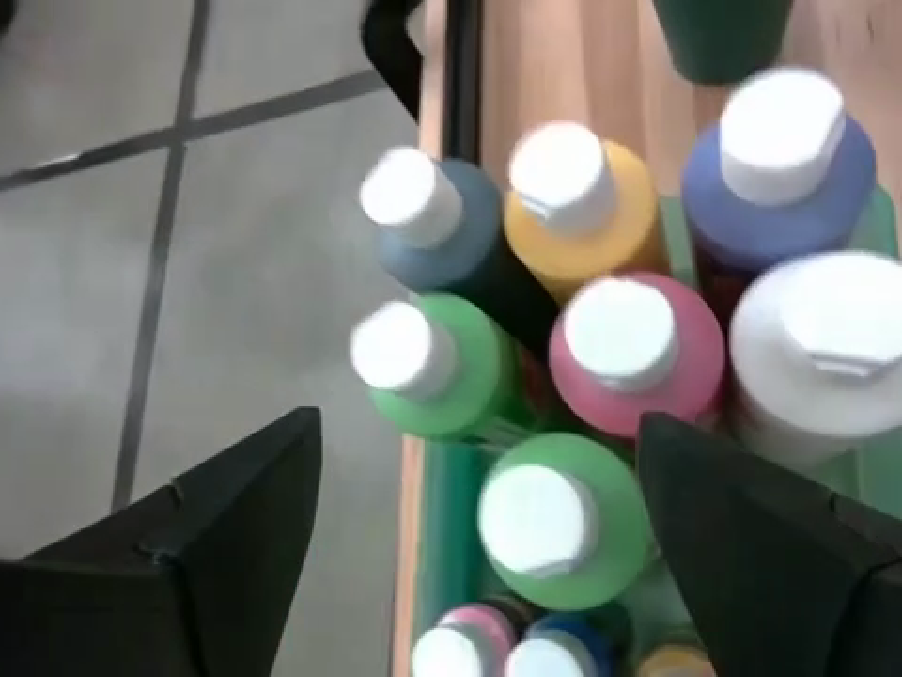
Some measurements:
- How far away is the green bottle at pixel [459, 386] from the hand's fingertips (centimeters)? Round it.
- 8 cm
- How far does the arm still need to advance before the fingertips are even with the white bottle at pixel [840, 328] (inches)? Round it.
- 1 in
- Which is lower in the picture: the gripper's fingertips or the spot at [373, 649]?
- the spot at [373, 649]
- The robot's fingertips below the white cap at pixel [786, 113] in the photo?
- yes
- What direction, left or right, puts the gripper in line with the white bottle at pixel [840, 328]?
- right
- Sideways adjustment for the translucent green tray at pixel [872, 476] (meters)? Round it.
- 0.17 m right
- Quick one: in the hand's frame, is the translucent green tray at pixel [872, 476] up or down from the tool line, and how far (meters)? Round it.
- 0.08 m down
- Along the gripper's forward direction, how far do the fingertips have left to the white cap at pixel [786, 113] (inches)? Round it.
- 2 in
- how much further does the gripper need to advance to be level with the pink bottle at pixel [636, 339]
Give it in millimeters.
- 45 mm
